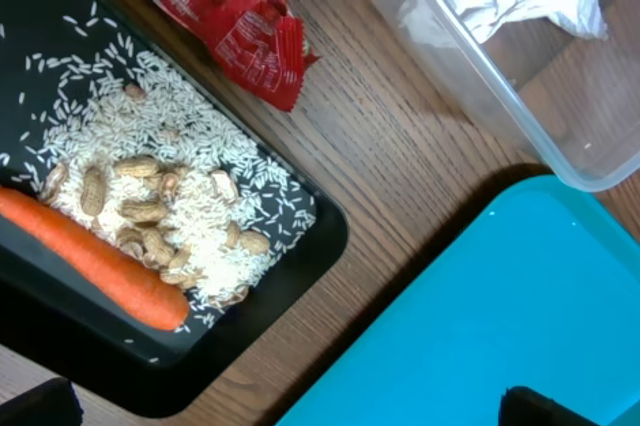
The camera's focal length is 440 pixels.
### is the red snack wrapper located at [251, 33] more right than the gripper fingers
no

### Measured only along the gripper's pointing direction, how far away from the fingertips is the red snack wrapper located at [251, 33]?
0.164 m along the approach axis.

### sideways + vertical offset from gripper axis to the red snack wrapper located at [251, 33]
It's 0.018 m left and 0.071 m up in the gripper's frame.

